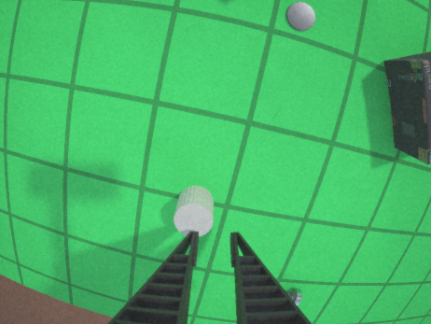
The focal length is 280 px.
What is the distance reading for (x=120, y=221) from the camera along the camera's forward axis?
194 millimetres

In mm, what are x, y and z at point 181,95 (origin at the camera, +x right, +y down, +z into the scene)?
(-21, -40, 166)

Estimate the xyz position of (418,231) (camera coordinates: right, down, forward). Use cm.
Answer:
(18.5, 6.5, 20.3)

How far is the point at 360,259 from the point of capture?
209 mm

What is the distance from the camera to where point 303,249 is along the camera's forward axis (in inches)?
7.99

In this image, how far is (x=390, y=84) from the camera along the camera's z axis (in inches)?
6.24

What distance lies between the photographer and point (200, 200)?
0.543ft

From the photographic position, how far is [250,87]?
16.4cm

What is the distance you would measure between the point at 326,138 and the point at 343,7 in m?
0.09

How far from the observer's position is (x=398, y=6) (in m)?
0.14

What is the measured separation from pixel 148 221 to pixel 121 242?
32 millimetres

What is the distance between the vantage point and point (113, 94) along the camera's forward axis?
165 mm

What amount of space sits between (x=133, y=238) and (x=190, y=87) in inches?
4.64

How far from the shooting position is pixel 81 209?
191 mm

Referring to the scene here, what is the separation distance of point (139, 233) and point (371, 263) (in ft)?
0.65

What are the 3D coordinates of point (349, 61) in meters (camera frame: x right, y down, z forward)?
(0.087, -0.064, 0.158)
